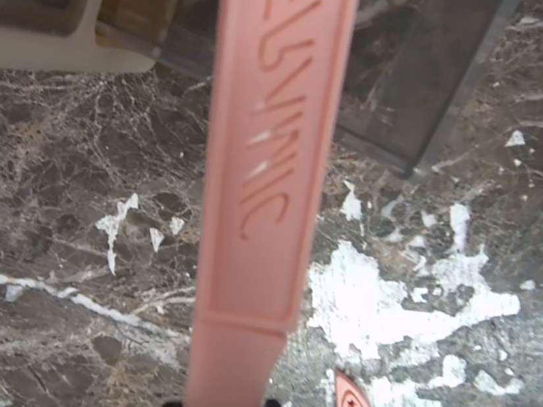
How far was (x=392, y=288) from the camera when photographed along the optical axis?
0.714 ft

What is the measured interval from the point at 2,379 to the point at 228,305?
0.245 m

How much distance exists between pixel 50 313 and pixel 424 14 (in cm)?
22.9

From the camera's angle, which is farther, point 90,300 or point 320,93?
point 90,300

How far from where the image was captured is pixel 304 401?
0.235 m

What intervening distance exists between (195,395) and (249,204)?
1.30 inches

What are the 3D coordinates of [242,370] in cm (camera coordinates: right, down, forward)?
(-0.5, 2.5, 7.2)

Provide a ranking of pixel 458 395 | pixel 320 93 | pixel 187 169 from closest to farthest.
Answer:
pixel 320 93
pixel 187 169
pixel 458 395

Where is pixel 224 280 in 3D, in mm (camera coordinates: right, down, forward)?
(-7, 10, 65)

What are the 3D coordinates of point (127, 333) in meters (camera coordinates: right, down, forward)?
(-0.078, 0.065, 0.231)

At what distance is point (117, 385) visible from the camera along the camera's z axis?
0.784 feet

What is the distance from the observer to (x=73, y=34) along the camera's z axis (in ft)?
0.357

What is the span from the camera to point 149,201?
0.213 metres

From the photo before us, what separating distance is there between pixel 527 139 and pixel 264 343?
17.4cm

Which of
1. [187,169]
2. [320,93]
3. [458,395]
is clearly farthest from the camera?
[458,395]

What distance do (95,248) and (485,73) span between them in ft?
0.642

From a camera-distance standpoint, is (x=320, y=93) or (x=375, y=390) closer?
(x=320, y=93)

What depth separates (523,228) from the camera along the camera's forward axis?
8.20 inches

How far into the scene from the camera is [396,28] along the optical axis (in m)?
0.189

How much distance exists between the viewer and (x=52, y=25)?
0.331 ft

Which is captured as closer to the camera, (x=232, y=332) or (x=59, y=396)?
(x=232, y=332)

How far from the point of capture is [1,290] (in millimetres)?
229

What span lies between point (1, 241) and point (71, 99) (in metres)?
0.084
